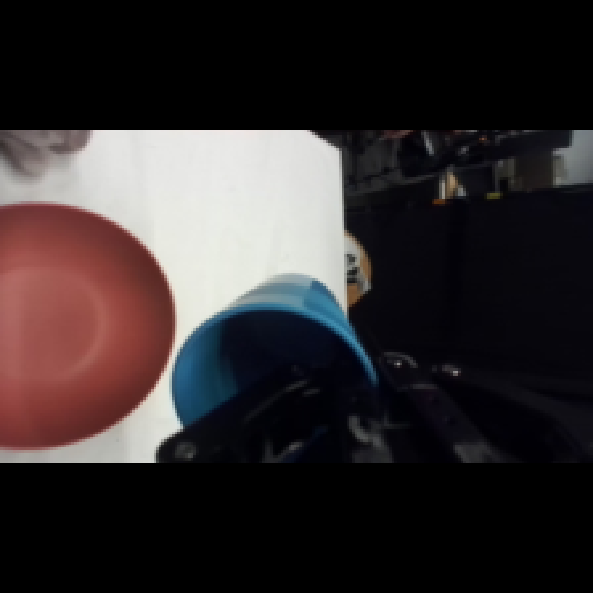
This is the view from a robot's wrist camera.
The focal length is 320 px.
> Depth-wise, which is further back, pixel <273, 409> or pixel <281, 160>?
pixel <281, 160>
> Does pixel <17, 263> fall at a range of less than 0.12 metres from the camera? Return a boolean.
False
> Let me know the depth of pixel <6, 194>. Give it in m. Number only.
0.247
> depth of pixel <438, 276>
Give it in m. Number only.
1.277
